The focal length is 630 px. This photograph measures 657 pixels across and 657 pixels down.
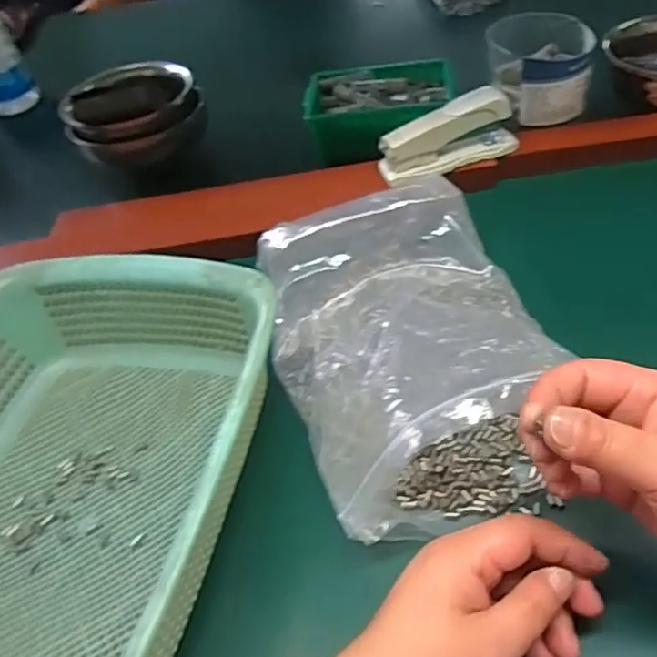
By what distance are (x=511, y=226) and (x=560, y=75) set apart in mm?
142

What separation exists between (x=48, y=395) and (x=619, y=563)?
386mm

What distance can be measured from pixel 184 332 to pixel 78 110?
0.973ft

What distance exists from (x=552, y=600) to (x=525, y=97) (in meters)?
0.442

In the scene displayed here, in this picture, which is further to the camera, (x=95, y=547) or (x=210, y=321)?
(x=210, y=321)

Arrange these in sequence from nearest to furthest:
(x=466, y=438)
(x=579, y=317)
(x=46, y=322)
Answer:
(x=466, y=438) → (x=46, y=322) → (x=579, y=317)

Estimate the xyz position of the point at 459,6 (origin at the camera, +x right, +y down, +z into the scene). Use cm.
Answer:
(18.2, -43.1, 82.2)

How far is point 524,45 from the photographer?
59.1 cm

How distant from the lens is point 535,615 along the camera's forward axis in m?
0.264

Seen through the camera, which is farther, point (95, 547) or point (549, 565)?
point (95, 547)

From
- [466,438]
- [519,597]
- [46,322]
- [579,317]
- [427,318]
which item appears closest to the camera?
[519,597]

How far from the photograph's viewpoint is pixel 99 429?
447 mm

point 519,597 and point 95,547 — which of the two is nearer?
point 519,597

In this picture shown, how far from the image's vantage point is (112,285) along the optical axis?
17.09 inches

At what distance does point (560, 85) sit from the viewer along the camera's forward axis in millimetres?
539

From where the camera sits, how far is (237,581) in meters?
0.351

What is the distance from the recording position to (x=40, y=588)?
37.8cm

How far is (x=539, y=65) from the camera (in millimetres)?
535

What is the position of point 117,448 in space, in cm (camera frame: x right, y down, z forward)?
(-13.3, 7.9, 43.6)

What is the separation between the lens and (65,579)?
1.248 ft

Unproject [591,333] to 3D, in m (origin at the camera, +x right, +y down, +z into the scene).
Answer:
(0.252, 0.004, 0.560)

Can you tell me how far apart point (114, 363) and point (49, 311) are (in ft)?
0.179

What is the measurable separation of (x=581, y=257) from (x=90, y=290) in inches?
16.50
